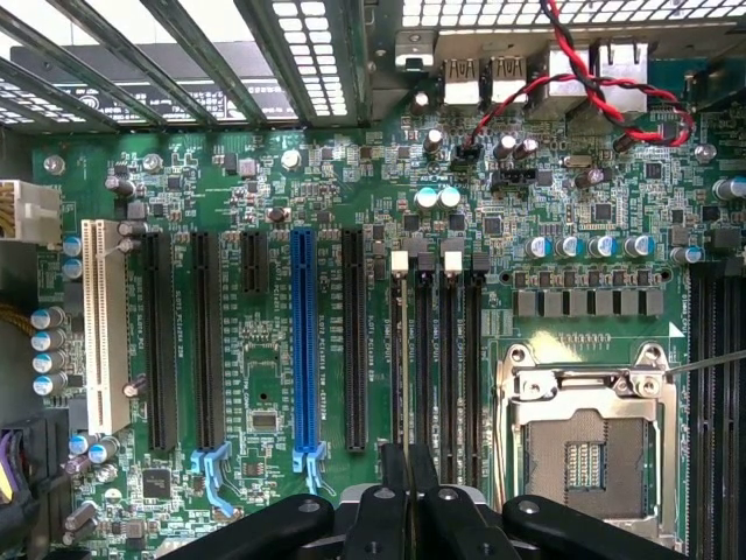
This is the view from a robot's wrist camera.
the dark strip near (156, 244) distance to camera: 7.4 in
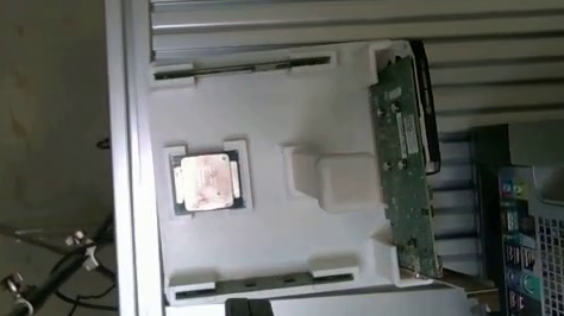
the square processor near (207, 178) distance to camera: 14.3 in
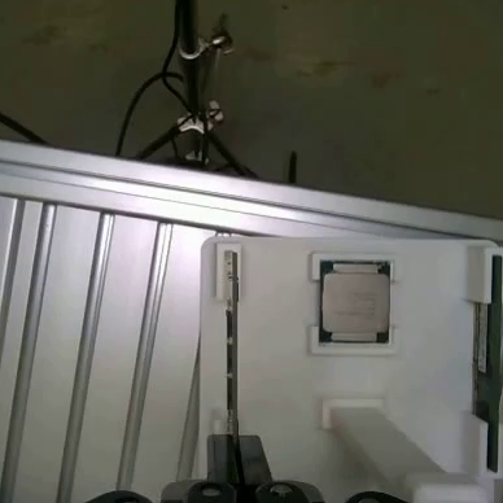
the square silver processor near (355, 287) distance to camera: 12.7 in
